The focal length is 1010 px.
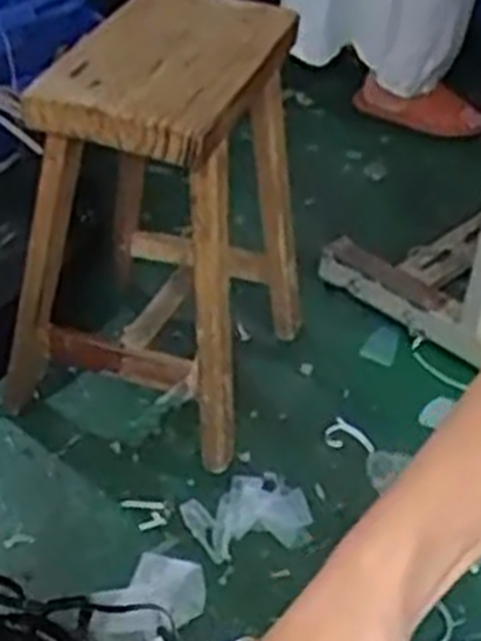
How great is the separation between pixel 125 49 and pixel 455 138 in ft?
3.210

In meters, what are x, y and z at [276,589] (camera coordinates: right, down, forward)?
(0.042, 0.304, 1.120)

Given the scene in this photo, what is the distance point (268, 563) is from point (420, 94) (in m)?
1.071

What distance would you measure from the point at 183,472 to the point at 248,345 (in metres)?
0.268

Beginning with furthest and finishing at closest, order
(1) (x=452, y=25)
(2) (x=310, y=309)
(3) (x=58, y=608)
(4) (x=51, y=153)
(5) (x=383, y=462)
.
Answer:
(1) (x=452, y=25), (2) (x=310, y=309), (5) (x=383, y=462), (4) (x=51, y=153), (3) (x=58, y=608)

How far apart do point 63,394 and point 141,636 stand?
0.416 meters

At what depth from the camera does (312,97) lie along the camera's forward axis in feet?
6.375

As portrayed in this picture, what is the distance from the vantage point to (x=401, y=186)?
6.081ft

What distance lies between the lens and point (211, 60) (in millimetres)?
1111

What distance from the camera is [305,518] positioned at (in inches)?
47.03

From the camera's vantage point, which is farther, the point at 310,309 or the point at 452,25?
the point at 452,25

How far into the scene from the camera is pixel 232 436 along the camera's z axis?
49.56 inches

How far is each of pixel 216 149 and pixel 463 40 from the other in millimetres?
1016

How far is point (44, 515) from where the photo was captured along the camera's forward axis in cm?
118.9

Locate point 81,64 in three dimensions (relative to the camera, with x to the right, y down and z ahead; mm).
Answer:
(-163, -253, 1076)

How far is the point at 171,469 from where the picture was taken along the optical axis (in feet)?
4.065

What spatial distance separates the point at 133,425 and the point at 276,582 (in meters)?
0.302

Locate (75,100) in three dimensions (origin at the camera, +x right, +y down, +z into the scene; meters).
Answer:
(-0.161, -0.208, 1.025)

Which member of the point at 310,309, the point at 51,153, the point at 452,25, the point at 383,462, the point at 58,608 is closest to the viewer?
the point at 58,608

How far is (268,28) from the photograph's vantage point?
1.174 metres

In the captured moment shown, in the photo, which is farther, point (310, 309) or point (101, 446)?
point (310, 309)

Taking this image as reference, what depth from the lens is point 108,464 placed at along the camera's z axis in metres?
1.260
